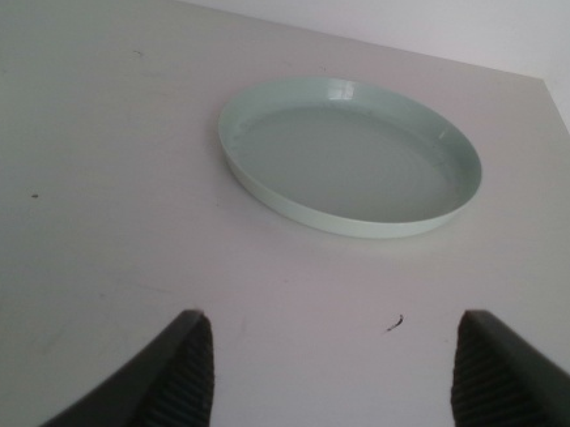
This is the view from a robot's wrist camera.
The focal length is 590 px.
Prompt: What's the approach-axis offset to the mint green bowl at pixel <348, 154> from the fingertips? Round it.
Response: Approximately 31 centimeters.

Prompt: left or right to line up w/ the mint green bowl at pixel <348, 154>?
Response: Going by the photo, right.

